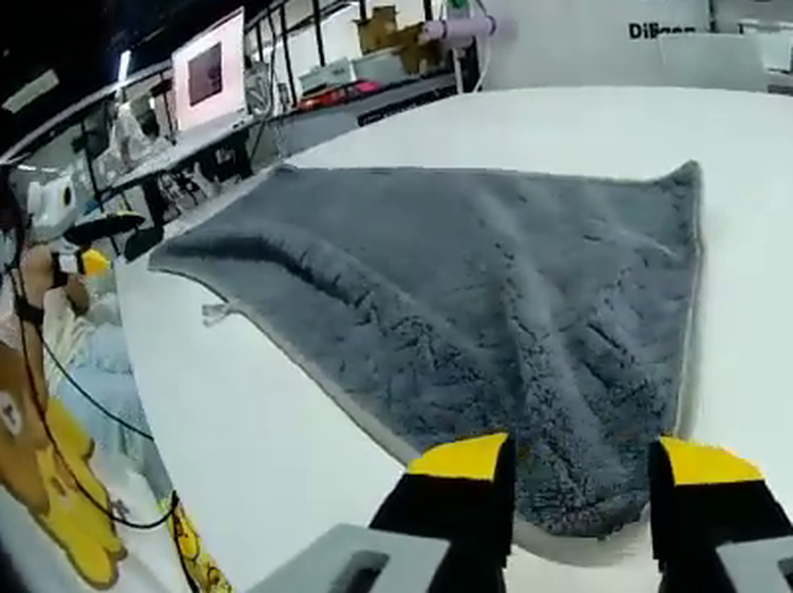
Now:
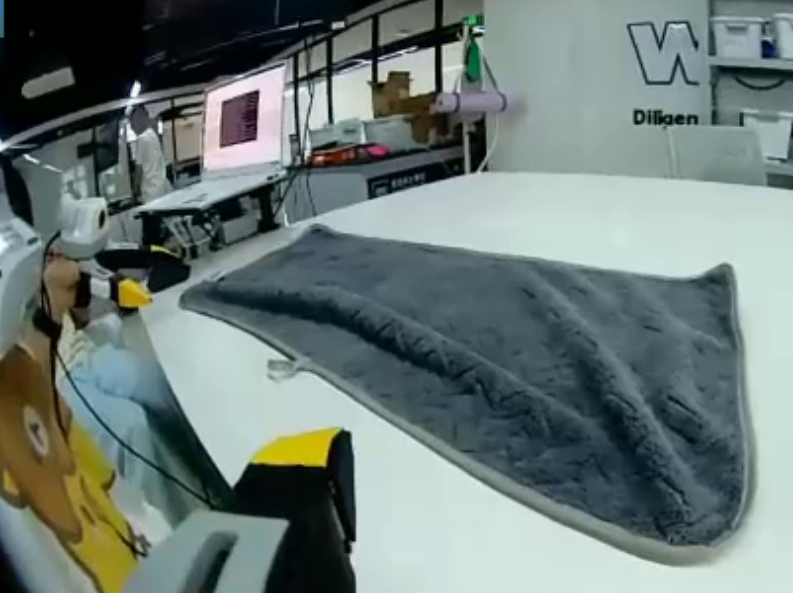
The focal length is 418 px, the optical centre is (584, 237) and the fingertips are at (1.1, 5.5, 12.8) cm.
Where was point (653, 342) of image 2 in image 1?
[586, 254]
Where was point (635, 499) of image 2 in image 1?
[516, 462]
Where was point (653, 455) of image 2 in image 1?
[541, 405]
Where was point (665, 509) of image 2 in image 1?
[541, 485]
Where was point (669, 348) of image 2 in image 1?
[603, 261]
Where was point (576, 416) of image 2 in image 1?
[472, 347]
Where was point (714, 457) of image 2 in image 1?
[634, 410]
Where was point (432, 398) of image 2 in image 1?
[332, 330]
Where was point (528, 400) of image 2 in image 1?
[417, 327]
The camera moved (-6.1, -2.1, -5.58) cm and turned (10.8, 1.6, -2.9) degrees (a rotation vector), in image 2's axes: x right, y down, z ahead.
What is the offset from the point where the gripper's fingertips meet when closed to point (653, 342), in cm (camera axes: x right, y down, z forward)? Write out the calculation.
Match in image 1: (586, 254)
Lens distortion: small
Without the rotation = (586, 254) rotated by (-10.8, -1.6, 2.9) degrees = (571, 334)
Disparity in x = 571 − 653 = -82 px
Pixels from centre = 571 − 584 = -13 px
Depth = (focal length × move right − pixels from centre × move ahead) ÷ disparity = (418 × (-6.1) − (-13) × (-5.58)) ÷ (-82) = (-2549.8 − 72.54) ÷ (-82) = -2622.34 ÷ (-82) = 32.0 cm
Right of the camera ≈ 5.5 cm
Down from the camera ≈ 8.3 cm
From the fingertips = (right, down, depth) − fingertips = (5.5, 8.3, 32.0) − (1.1, 5.5, 12.8) = (4.4, 2.8, 19.2) cm
Is that point where the fingertips would close? no
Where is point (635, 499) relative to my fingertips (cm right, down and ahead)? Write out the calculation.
Match in image 1: (516, 462)
Lens distortion: too large to triangulate
Depth by eye ≈ 17.9 cm
Right of the camera ≈ 2.6 cm
Down from the camera ≈ 13.1 cm
From the fingertips = (right, down, depth) − fingertips = (2.6, 13.1, 17.9) − (1.1, 5.5, 12.8) = (1.5, 7.6, 5.1) cm
Is that point where the fingertips would close? no
